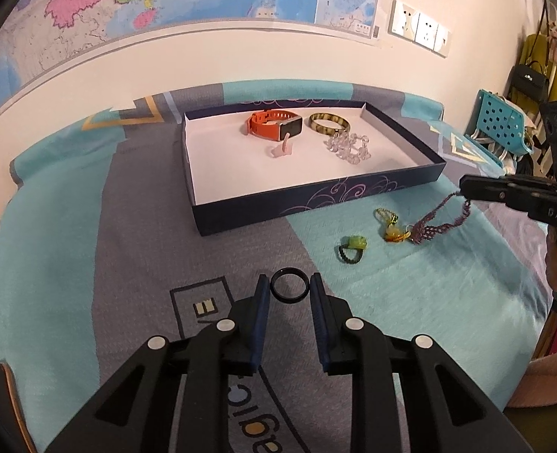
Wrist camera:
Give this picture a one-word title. Accessories
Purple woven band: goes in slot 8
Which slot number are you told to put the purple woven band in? It should go in slot 8.
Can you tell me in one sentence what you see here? Bracelets and other small accessories lie in and around a shallow dark-sided tray on a cloth-covered table, with a black gripper at the bottom and another black arm at the right holding a purplish band.
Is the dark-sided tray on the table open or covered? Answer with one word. Open
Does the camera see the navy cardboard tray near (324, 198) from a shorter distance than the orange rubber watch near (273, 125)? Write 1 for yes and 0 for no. 1
